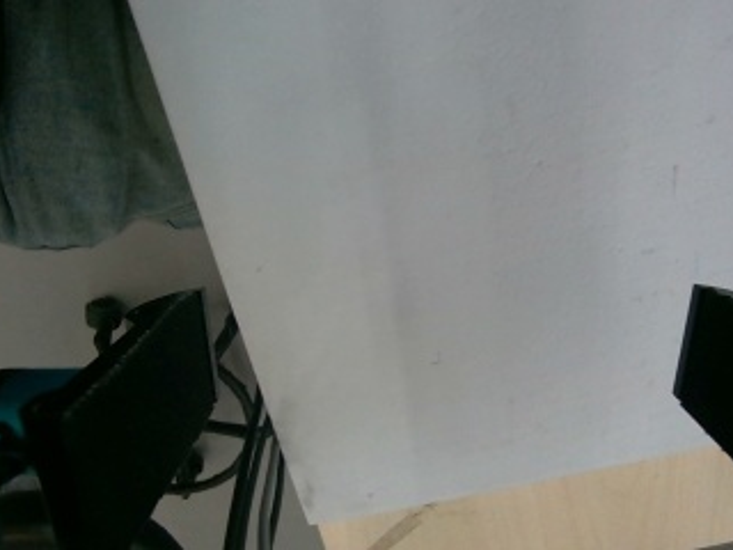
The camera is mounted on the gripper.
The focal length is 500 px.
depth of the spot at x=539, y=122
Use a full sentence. The photo places the spot at x=539, y=122 at a depth of 9.5 in.
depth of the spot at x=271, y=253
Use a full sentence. The photo places the spot at x=271, y=253 at a depth of 10.4 in.
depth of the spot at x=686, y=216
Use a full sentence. The photo places the spot at x=686, y=216 at a depth of 10.1 in.
